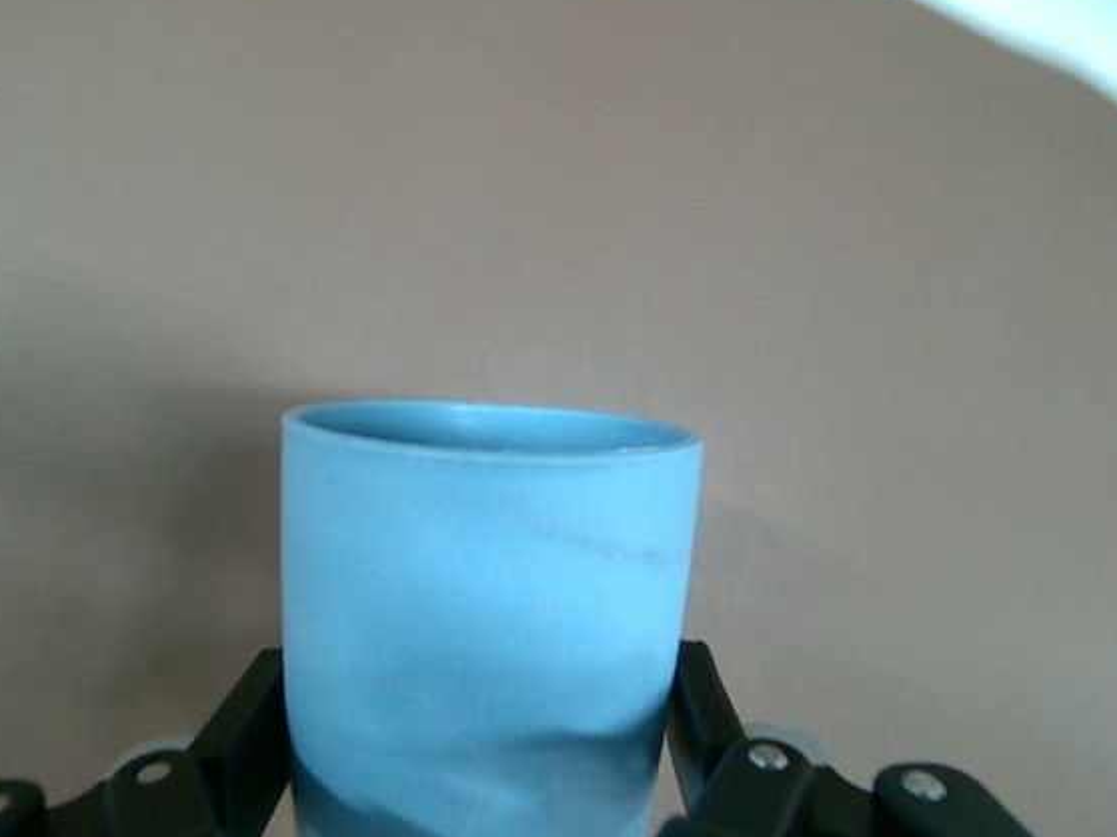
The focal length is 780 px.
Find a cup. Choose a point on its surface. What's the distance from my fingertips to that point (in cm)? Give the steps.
Where the fingertips would meet: at (484, 673), depth ≈ 16.4 cm
Cup: at (487, 557), depth ≈ 10.6 cm
Ahead = object depth − fingertip depth = 10.6 − 16.4 = -5.8 cm
Right of the fingertips ≈ 0.4 cm
Down from the fingertips ≈ -3.7 cm
Straight-line distance = √(ahead² + right² + down²) = √((-5.8)² + 0.4² + (-3.7)²) = 6.9 cm
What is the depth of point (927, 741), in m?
0.255
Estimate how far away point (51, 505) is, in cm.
21.8
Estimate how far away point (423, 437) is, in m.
0.176
